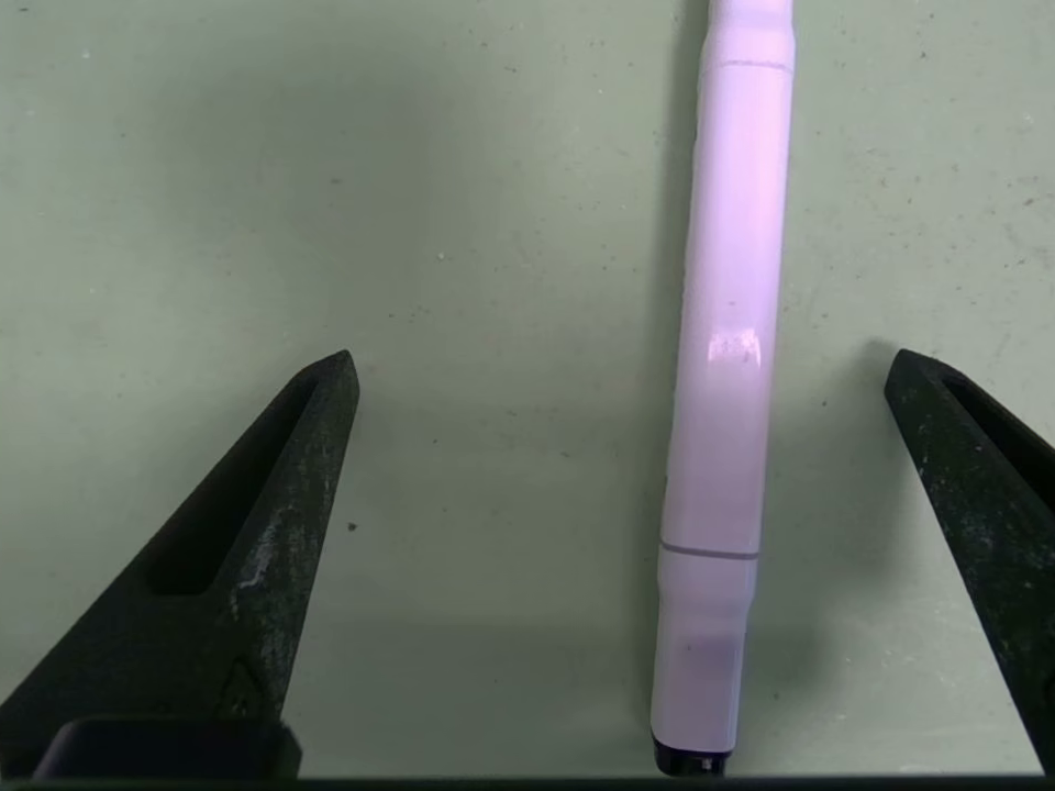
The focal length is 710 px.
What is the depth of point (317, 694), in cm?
11.9
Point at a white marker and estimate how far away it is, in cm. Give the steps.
Location: (723, 383)
Edges: (677, 381), (770, 388)
Apparent size = √((770 − 677)² + (388 − 381)²) = 93 px
Real size ≈ 1.4 cm
Distance = focal length × real size ÷ apparent size = 710 × 1.4 ÷ 93 = 10.7 cm
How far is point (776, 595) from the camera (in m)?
0.12
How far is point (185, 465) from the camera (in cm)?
12.0
